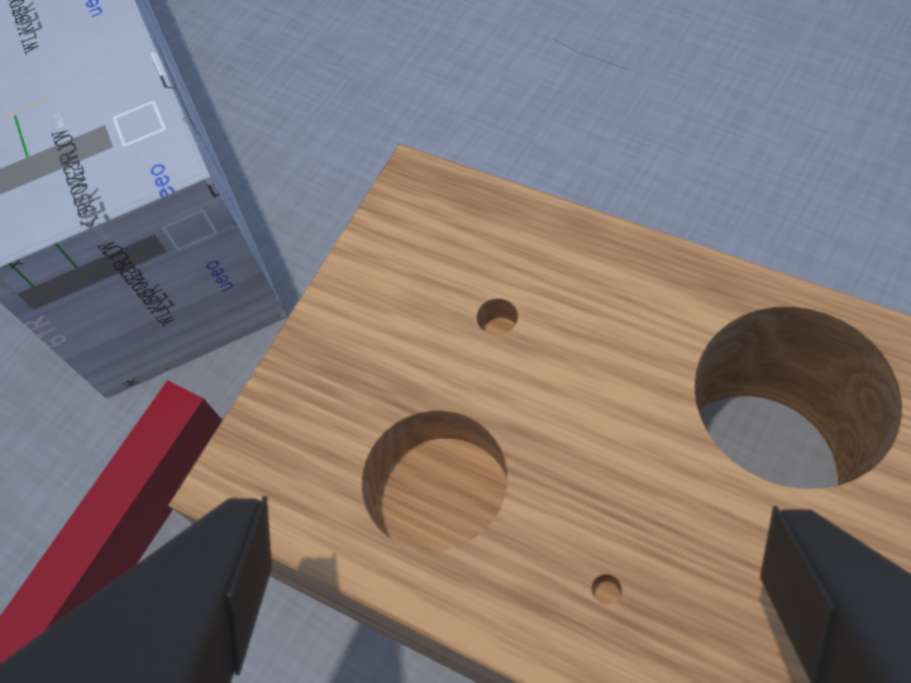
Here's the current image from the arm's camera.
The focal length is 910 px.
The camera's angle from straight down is 28 degrees.
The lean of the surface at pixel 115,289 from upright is 0 degrees.
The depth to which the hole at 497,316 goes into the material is 8 mm.
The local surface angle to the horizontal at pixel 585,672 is 0 degrees.
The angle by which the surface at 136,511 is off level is 89 degrees.
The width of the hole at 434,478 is 25 mm.
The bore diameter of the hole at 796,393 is 34 mm.
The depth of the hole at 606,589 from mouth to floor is 5 mm.
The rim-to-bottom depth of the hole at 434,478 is 14 mm.
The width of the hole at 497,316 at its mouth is 8 mm.
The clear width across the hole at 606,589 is 5 mm.
